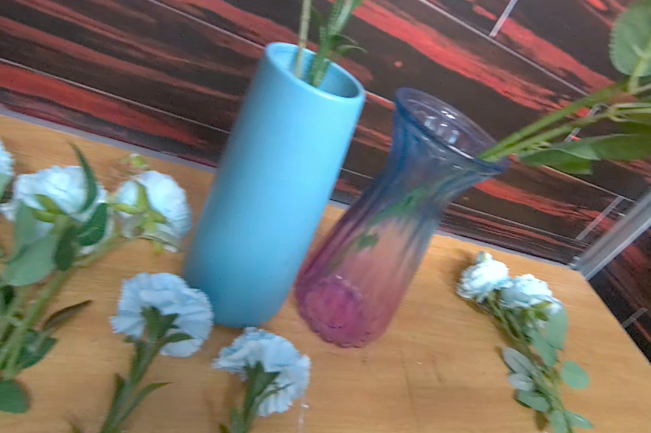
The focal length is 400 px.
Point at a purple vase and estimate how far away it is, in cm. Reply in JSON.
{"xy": [356, 275], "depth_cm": 35.3}
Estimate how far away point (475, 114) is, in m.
0.55
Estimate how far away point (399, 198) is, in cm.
31.5
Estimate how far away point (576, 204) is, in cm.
72.5
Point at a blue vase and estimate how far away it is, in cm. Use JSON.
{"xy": [276, 176], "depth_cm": 27.2}
